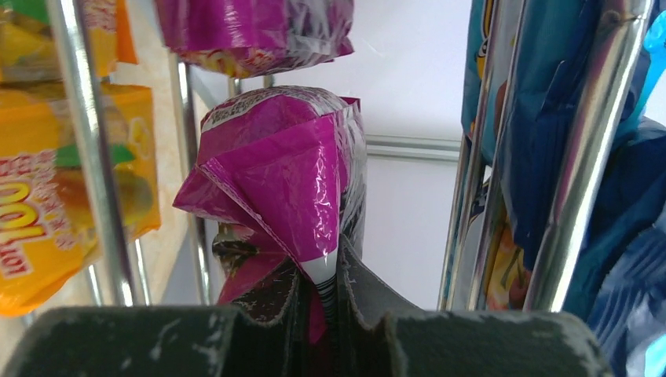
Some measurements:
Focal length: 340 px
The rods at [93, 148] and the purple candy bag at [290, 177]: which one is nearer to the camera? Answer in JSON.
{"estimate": "purple candy bag"}
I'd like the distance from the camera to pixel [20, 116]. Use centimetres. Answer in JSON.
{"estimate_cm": 18.4}
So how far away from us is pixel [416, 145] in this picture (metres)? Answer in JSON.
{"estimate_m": 0.564}
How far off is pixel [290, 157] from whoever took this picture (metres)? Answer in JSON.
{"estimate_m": 0.097}
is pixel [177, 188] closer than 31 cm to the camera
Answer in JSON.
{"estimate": false}
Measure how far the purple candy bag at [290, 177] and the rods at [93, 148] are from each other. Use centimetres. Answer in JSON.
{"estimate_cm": 8.3}
